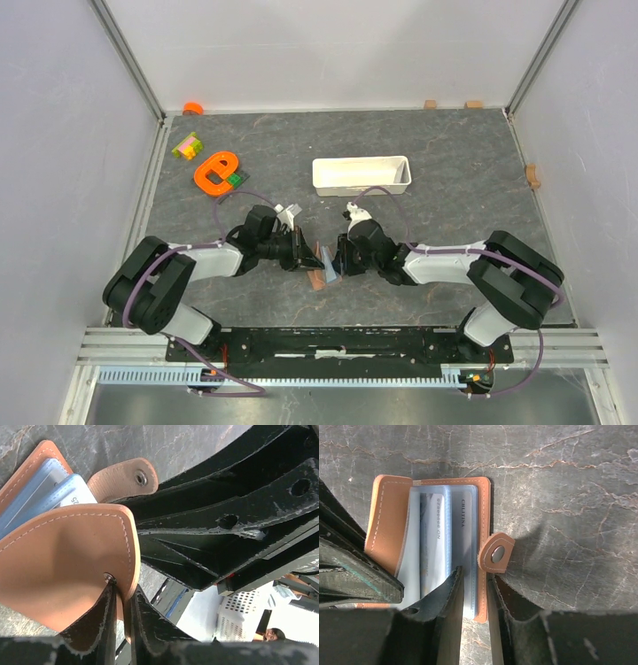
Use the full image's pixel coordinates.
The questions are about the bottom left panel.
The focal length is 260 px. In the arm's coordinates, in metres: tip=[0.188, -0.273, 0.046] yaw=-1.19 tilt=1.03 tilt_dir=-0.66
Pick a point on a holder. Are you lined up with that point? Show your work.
Holder: at (47, 566)
Going straight down, the gripper lands at: (70, 568)
Offset right in the picture: about -0.038 m
Offset up in the picture: about 0.026 m
Picture right, in the arm's axes = (cos(yaw), sin(yaw)) = (cos(-1.19), sin(-1.19)) = (0.372, -0.928)
Picture up, in the arm's axes = (-sin(yaw), cos(yaw)) = (0.928, 0.372)
Move = offset right * picture right + offset up * picture up = -0.038 * (0.372, -0.928) + 0.026 * (0.928, 0.372) = (0.010, 0.045) m
Goal = tip + move = (0.188, -0.273) + (0.010, 0.045) = (0.198, -0.228) m
Distance to move = sqrt(0.010^2 + 0.045^2) = 0.046 m
Lined up (within 0.02 m)? 0.046 >= 0.02, so no
